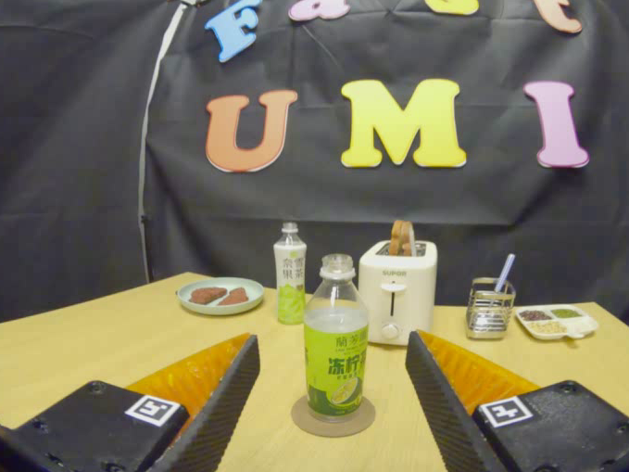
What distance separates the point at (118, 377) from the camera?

310 mm

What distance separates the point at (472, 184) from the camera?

655 mm

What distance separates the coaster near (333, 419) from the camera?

273 mm

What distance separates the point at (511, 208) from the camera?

619 mm

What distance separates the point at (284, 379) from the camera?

369 mm

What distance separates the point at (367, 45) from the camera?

698 mm

